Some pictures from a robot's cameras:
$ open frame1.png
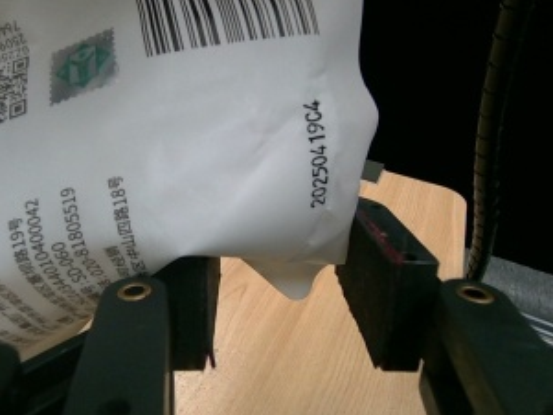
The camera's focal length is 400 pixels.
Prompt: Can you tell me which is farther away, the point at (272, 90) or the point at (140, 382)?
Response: the point at (272, 90)

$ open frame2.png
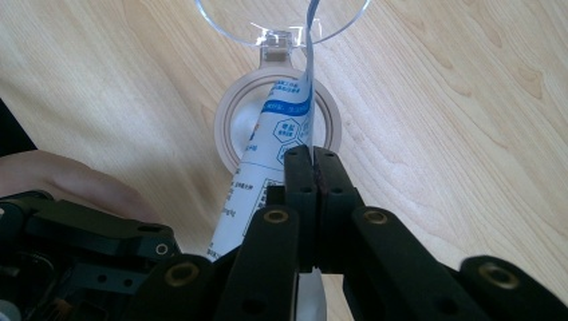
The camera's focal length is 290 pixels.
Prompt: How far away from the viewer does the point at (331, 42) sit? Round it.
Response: 11 inches

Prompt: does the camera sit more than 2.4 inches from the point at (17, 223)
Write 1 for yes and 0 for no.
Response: 1

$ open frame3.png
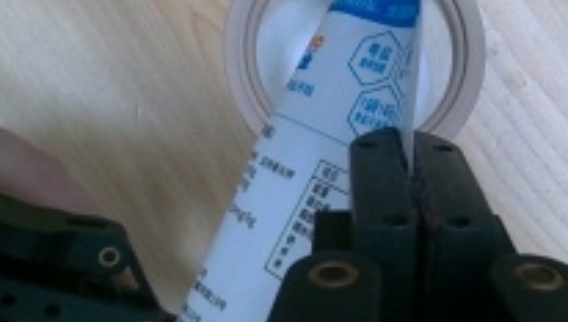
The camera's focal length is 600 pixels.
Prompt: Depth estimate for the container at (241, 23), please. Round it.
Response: 7 inches

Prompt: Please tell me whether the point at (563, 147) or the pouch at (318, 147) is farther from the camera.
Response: the point at (563, 147)

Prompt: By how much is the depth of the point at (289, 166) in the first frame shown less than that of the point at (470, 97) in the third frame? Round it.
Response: 4 inches

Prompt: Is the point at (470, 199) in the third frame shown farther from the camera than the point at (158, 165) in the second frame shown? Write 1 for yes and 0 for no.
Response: 0

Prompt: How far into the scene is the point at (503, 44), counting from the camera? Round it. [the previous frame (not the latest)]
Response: 12 inches

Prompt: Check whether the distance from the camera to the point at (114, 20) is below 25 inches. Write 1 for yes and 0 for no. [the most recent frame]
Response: 1

